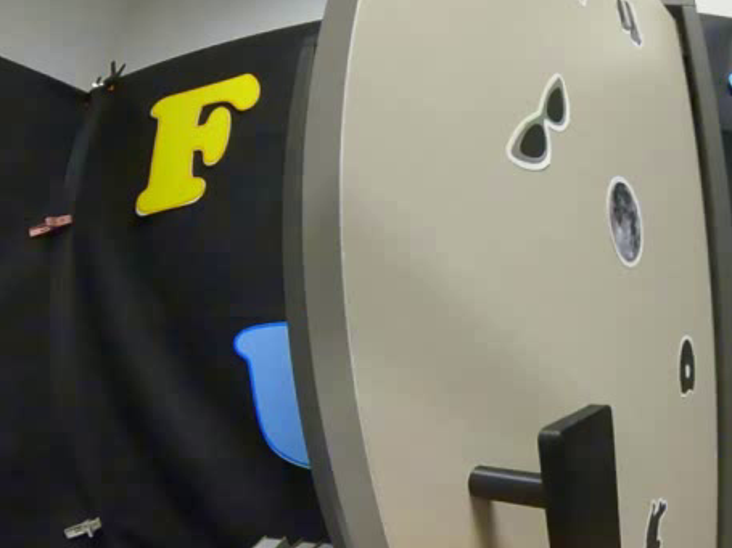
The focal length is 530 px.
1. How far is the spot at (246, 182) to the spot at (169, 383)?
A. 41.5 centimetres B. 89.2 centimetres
A
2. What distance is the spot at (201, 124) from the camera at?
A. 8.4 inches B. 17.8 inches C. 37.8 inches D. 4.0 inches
C
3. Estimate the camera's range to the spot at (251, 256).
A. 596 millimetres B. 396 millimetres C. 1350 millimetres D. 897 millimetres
D
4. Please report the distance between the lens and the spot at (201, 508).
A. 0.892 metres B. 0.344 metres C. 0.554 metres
A
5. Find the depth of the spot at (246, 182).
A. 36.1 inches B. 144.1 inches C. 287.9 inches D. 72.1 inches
A
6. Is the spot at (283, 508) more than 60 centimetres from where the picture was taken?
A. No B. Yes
B
